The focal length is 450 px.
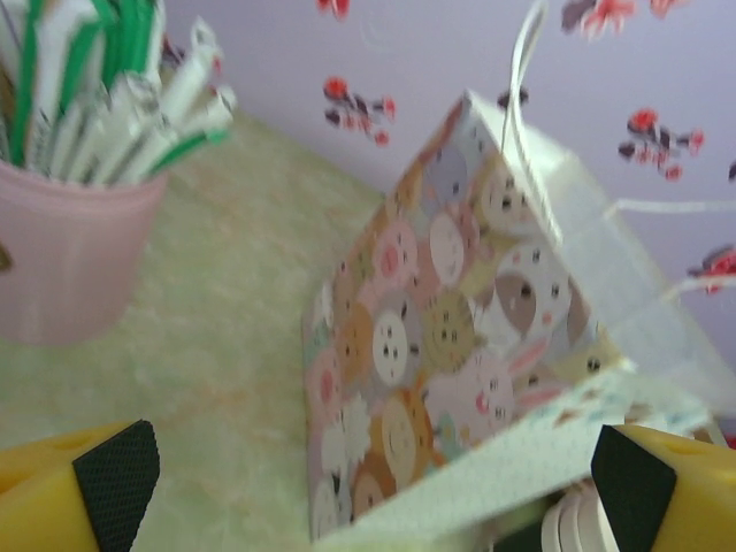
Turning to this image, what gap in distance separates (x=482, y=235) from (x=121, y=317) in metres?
0.290

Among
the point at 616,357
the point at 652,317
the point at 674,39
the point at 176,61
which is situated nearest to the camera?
the point at 616,357

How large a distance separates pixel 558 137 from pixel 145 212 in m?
0.546

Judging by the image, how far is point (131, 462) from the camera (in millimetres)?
85

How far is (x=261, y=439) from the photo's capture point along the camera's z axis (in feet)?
1.184

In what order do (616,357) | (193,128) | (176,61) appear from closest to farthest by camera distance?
(616,357) < (193,128) < (176,61)

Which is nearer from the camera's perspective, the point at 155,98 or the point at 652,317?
the point at 155,98

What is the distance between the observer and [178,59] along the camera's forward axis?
61.3cm

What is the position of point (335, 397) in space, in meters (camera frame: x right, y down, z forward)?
(-0.026, 0.096, 0.356)

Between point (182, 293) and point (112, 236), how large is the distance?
146mm

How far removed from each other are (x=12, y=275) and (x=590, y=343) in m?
0.316

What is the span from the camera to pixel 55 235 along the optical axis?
246 millimetres

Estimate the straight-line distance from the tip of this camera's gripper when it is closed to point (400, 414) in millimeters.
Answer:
192

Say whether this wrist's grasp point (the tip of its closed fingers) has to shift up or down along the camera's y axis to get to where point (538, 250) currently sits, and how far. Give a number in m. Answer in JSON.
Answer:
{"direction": "up", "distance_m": 0.042}

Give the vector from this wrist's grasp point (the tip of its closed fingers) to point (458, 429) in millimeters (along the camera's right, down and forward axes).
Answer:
(46, 50, 139)

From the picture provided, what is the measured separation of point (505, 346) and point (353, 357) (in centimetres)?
14.8

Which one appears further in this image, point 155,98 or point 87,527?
point 155,98

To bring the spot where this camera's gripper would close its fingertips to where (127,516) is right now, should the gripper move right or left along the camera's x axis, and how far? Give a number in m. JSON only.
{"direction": "left", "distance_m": 0.047}

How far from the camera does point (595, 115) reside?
1.943ft

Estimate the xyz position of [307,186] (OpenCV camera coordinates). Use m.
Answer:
(-0.082, -0.120, 0.613)

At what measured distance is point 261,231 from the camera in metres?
0.512

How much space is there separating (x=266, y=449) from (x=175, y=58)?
0.536 m

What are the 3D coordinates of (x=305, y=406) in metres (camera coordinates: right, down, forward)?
(-0.056, 0.116, 0.401)

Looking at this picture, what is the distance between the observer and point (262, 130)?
2.107ft

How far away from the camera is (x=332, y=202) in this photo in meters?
0.622

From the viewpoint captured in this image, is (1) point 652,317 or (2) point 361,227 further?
(2) point 361,227

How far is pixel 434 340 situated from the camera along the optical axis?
0.265 m
